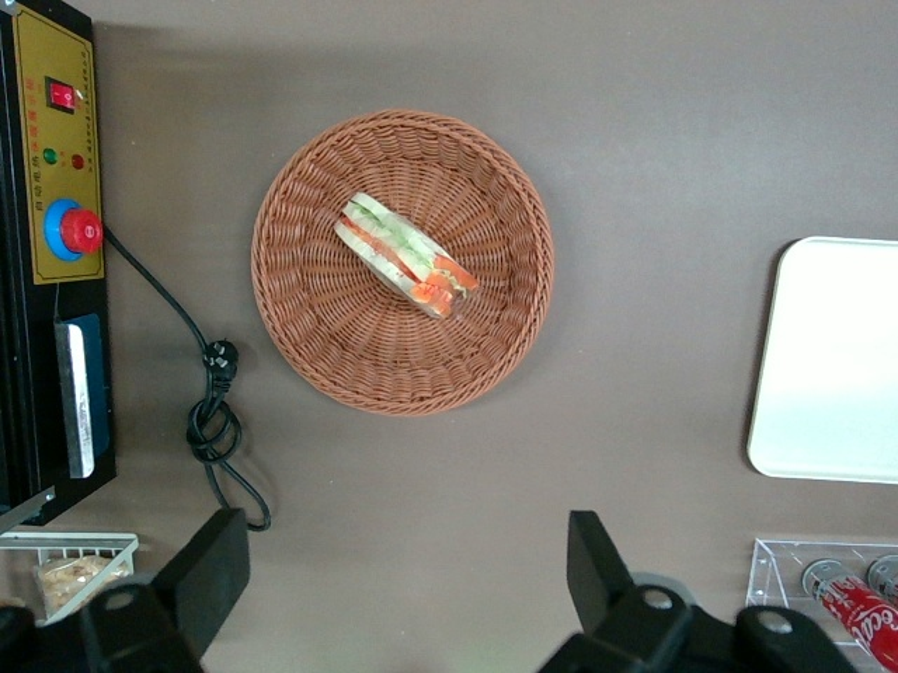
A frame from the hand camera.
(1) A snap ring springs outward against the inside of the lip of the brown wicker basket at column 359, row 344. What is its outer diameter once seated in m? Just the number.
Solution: 0.27
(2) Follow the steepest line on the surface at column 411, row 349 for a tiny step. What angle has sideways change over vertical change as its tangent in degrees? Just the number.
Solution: 85
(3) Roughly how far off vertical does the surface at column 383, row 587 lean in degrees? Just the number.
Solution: 90
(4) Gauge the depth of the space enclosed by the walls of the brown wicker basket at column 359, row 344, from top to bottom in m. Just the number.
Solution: 0.04
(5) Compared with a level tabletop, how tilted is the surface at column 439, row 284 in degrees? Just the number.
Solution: 65
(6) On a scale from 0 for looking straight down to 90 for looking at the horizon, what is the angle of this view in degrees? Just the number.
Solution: 10
